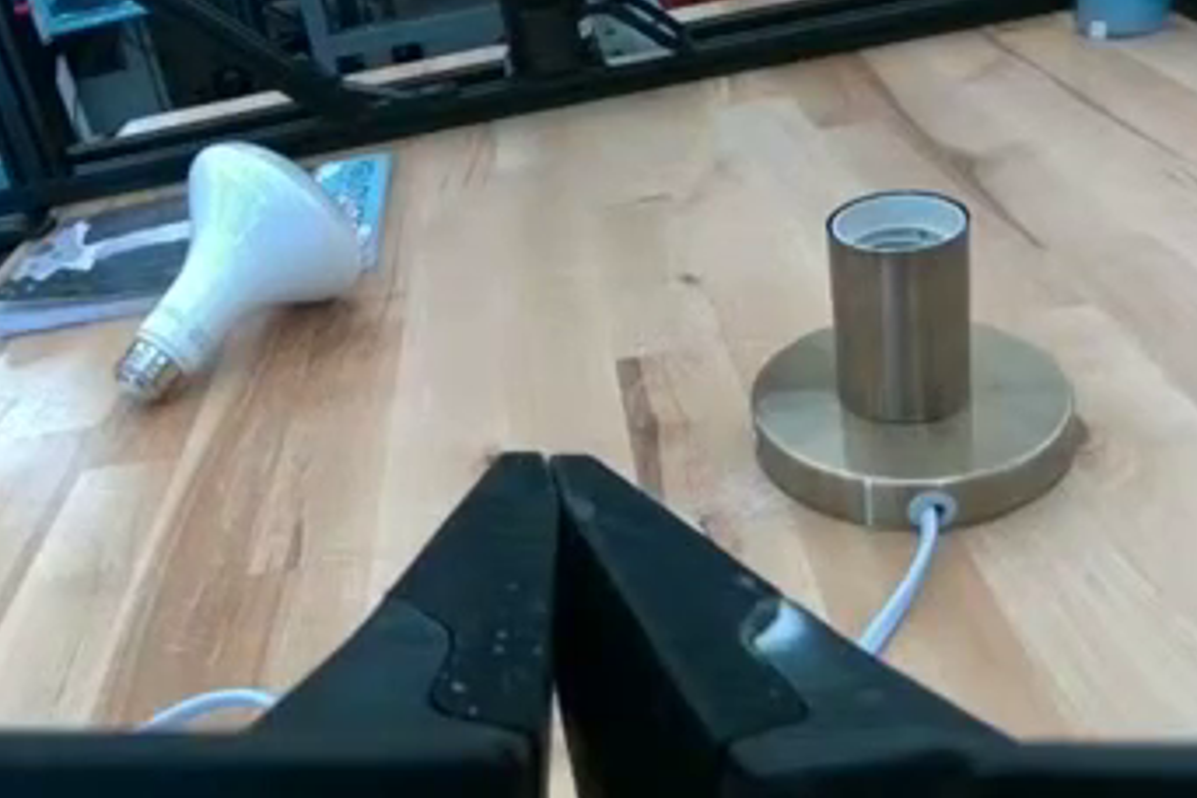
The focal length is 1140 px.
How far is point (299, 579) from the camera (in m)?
0.361
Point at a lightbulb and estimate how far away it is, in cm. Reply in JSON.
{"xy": [274, 253], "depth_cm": 49.2}
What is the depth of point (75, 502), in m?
0.428
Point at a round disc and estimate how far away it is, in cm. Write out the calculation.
Location: (848, 463)
Edges: (758, 431), (1079, 423)
Size in pixels = √((1079 − 758)² + (431 − 423)²) = 321 px
True size ≈ 8.9 cm
Distance = focal length × true size ÷ size in pixels = 1140 × 8.9 ÷ 321 = 31.6 cm
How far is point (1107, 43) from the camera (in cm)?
60.4
